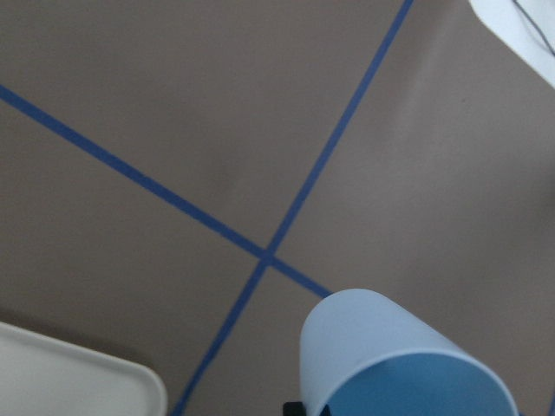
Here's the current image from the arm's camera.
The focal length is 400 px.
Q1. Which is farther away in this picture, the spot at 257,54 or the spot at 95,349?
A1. My answer is the spot at 257,54.

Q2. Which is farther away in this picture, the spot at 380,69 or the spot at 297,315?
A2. My answer is the spot at 380,69.

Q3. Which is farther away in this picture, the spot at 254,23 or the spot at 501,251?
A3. My answer is the spot at 501,251.

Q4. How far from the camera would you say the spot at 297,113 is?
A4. The spot at 297,113 sits about 40.0 cm away.

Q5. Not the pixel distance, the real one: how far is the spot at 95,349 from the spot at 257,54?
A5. Looks like 30.0 cm.

